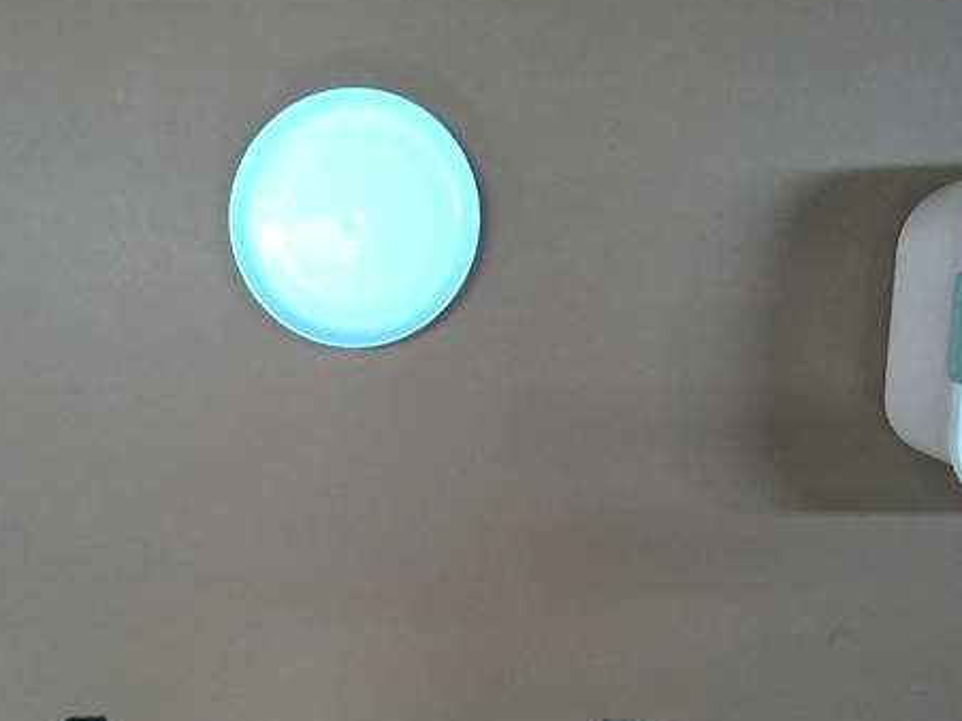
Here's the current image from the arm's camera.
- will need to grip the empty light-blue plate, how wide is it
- About 18.6 cm across.
